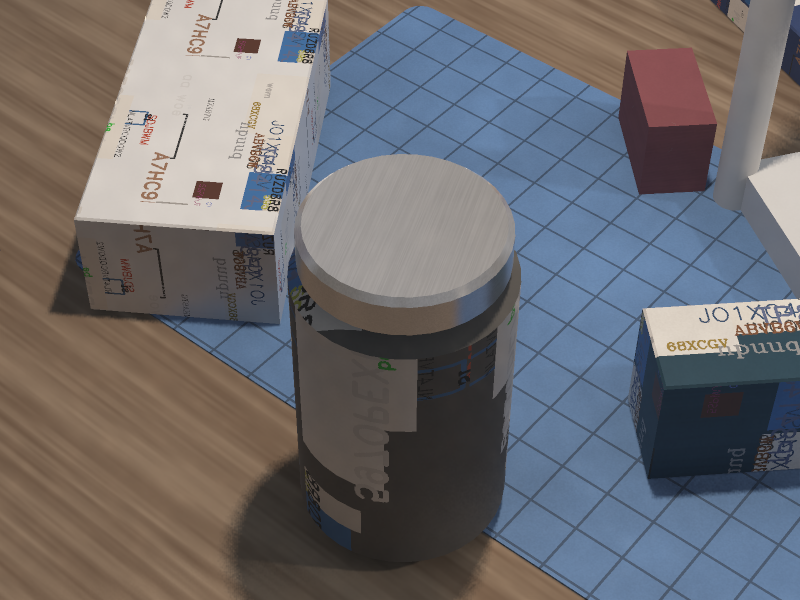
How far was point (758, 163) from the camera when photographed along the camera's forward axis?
0.633m

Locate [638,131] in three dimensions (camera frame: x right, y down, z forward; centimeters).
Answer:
(9.5, -6.7, 64.7)

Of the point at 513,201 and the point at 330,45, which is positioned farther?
the point at 330,45

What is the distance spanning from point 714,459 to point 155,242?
20.8 cm

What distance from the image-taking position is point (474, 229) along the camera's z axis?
0.460m

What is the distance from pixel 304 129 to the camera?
0.627 meters

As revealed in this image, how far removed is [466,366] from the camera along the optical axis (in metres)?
0.462

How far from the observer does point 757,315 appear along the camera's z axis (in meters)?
0.541

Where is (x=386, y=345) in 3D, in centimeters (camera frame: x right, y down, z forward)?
(-0.4, 1.3, 45.3)

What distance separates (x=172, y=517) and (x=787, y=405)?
0.206m

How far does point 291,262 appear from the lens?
1.566 feet

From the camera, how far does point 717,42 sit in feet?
2.374

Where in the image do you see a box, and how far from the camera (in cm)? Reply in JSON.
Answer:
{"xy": [207, 160], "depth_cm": 59.5}

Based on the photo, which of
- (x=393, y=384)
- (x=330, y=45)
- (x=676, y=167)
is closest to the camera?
(x=393, y=384)

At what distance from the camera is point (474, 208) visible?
18.34 inches

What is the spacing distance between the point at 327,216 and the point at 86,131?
247 mm

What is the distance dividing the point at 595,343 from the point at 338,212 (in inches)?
6.49

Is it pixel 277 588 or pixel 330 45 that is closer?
pixel 277 588
